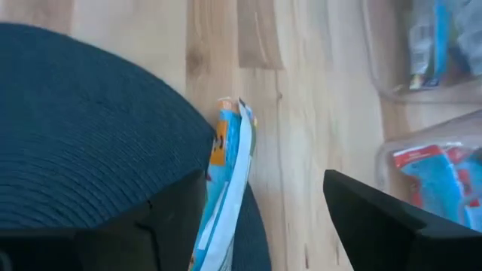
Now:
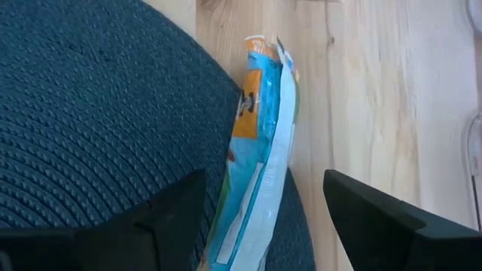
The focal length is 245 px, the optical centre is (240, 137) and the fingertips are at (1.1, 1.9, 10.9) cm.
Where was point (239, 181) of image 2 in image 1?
[213, 194]
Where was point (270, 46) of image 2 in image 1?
[234, 104]
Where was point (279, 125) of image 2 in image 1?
[238, 157]
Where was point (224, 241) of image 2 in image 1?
[203, 233]
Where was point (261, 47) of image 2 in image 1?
[228, 106]
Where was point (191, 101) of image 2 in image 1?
[181, 139]
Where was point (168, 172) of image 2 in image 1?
[164, 189]
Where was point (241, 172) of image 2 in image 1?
[214, 188]
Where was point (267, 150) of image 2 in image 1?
[231, 173]
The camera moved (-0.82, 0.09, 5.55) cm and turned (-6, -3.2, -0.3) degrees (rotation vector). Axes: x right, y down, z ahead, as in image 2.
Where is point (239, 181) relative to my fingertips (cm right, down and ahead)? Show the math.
In image 1: (213, 194)
Lens distortion: small
With the camera's turn undone = (213, 194) rotated by (6, 3.2, 0.3) degrees = (227, 167)
Shift in y = 167 - 181 = -14 px
Pixels from centre = 167 - 137 = 30 px
Depth = (focal length · move down - pixels from centre · move ahead) / shift = (245 · 0.09 - 30 · 5.55) / (-14) = (22.05 - 166.5) / (-14) = -144.45 / (-14) = 10.3 cm
Right of the camera = (x - centre x) · depth / focal length = (239 - 240) · 10.3 / 245 = 0.0 cm
Down from the camera = (y - centre y) · depth / focal length = (181 - 137) · 10.3 / 245 = 1.8 cm
Offset = (right, down, depth) - fingertips = (0.0, 1.8, 10.3) - (1.1, 1.9, 10.9) = (-1.1, -0.1, -0.6) cm
Between the fingers? yes
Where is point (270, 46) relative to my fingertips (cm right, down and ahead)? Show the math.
In image 1: (234, 104)
Lens distortion: small
With the camera's turn undone = (234, 104) rotated by (6, 3.2, 0.3) degrees = (248, 77)
Shift in y = 77 - 46 = 31 px
Pixels from centre = 77 - 137 = -60 px
Depth = (focal length · move down - pixels from centre · move ahead) / shift = (245 · 0.09 - (-60) · 5.55) / 31 = (22.05 - (-333)) / 31 = 355.05 / 31 = 11.5 cm
Right of the camera = (x - centre x) · depth / focal length = (270 - 240) · 11.5 / 245 = 1.4 cm
Down from the camera = (y - centre y) · depth / focal length = (46 - 137) · 11.5 / 245 = -4.3 cm
Offset = (right, down, depth) - fingertips = (1.4, -4.3, 11.5) - (1.1, 1.9, 10.9) = (0.3, -6.2, 0.6) cm
Between the fingers? no
